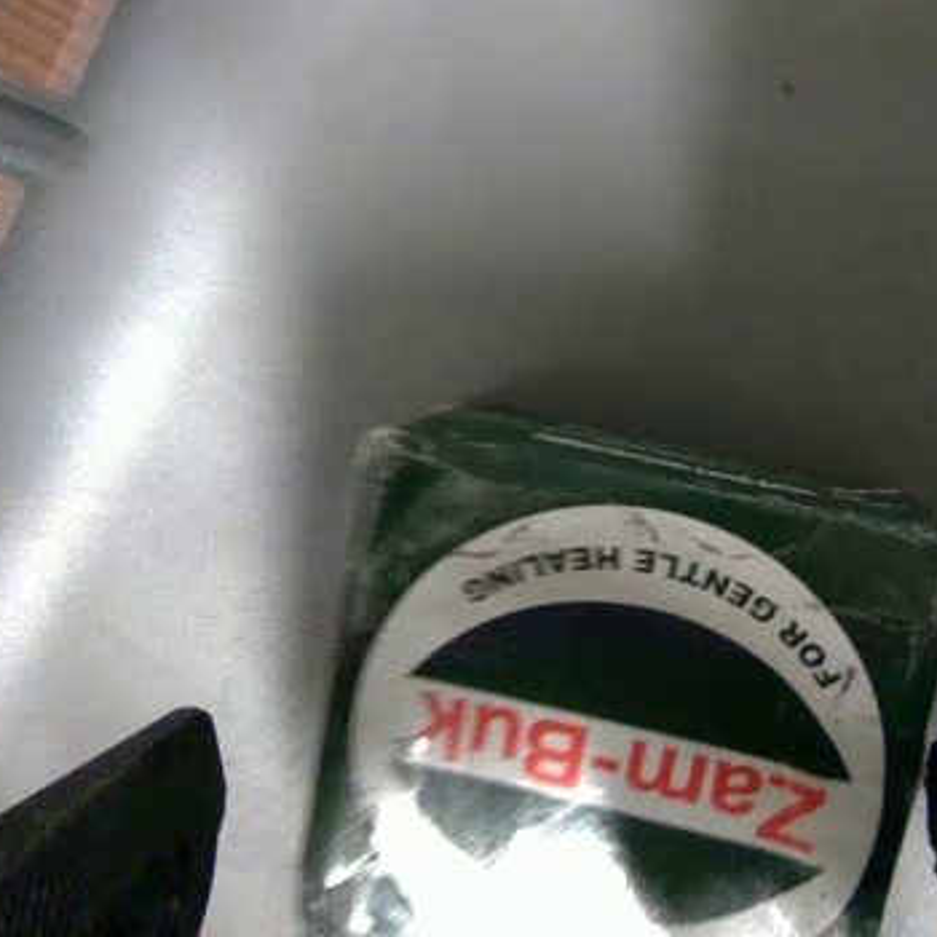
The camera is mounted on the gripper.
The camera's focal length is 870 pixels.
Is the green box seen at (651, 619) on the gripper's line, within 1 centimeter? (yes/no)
No
